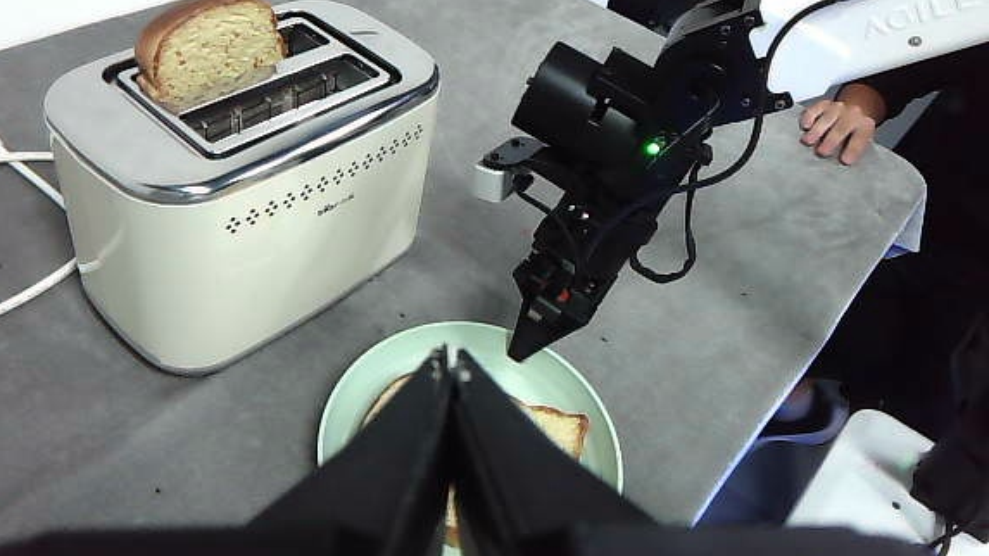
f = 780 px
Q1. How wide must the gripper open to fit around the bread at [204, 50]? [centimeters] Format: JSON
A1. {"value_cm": 6.1}

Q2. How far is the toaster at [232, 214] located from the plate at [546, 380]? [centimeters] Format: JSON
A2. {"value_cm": 26.3}

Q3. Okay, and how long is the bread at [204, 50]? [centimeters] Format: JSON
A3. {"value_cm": 9.7}

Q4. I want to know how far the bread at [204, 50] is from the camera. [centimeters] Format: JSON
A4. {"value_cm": 50.5}

